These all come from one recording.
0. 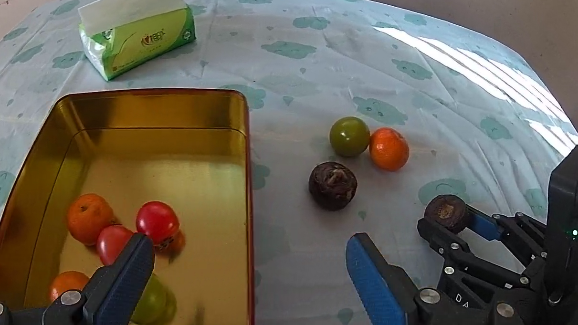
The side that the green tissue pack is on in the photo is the left.
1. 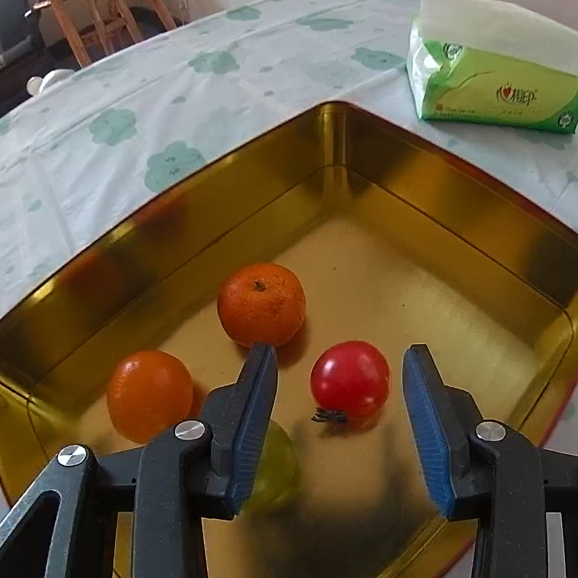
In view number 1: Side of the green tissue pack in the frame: right.
